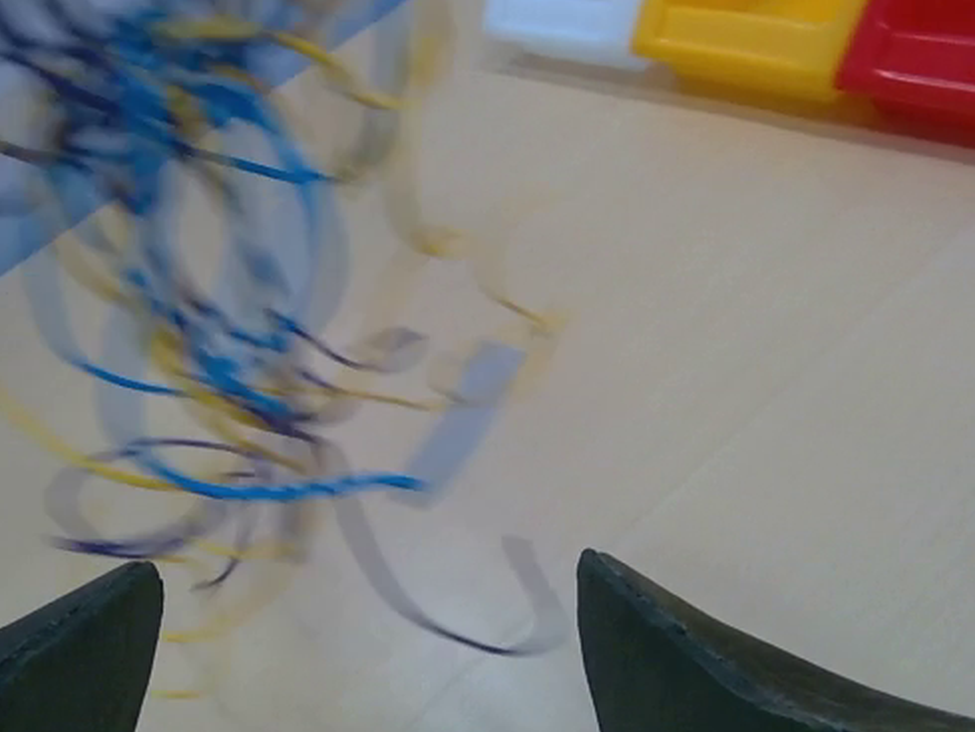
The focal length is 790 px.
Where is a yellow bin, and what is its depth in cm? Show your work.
Position in the image: (777, 40)
Endpoints: (633, 45), (846, 45)
Size in the image = 846 - 633 = 213 px
Physical size ~ 11.4 cm
Depth = focal length * physical size / size in the image = 790 * 11.4 / 213 = 42.3 cm
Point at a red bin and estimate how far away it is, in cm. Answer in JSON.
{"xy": [936, 54], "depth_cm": 34.1}
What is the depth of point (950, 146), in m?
0.36
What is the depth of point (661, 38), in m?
0.43
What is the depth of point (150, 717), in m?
0.32
